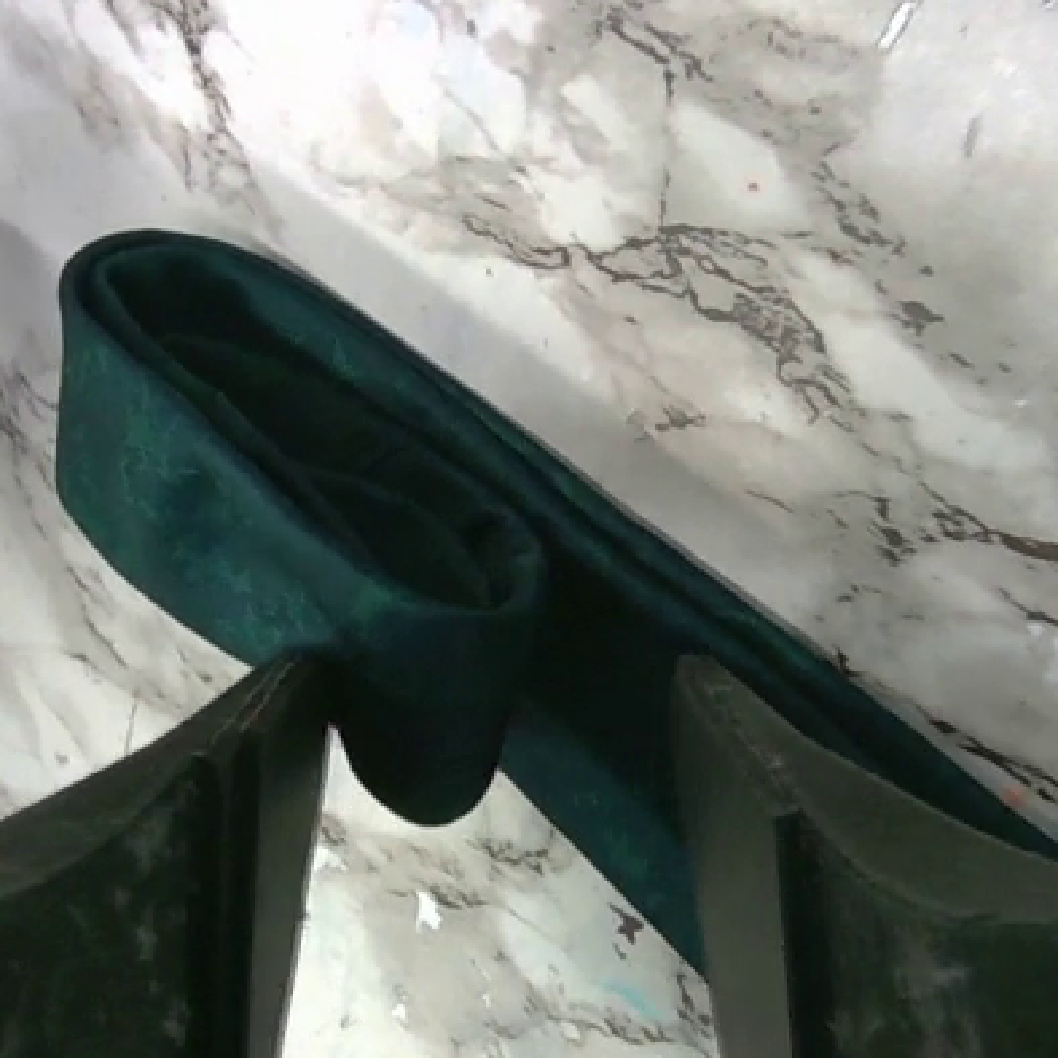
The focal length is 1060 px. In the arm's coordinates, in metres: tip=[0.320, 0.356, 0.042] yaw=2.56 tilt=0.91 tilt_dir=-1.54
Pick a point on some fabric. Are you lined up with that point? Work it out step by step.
Fabric: pixel (272, 468)
Spot straight below the gripper: (493, 682)
Error right in the picture ~ -0.027 m
Error up in the picture ~ 0.030 m
Picture right, in the arm's axes = (cos(yaw), sin(yaw)) = (cos(2.56), sin(2.56)) = (-0.836, 0.549)
Picture up, in the arm's axes = (-sin(yaw), cos(yaw)) = (-0.549, -0.836)
Move = error right * picture right + error up * picture up = -0.027 * (-0.836, 0.549) + 0.030 * (-0.549, -0.836) = (0.006, -0.040) m
Goal = tip + move = (0.320, 0.356) + (0.006, -0.040) = (0.326, 0.316) m
Length of the move = sqrt(0.006**2 + (-0.040)**2) = 0.040 m
Lined up (within 0.02 m)? 0.040 >= 0.02, so no
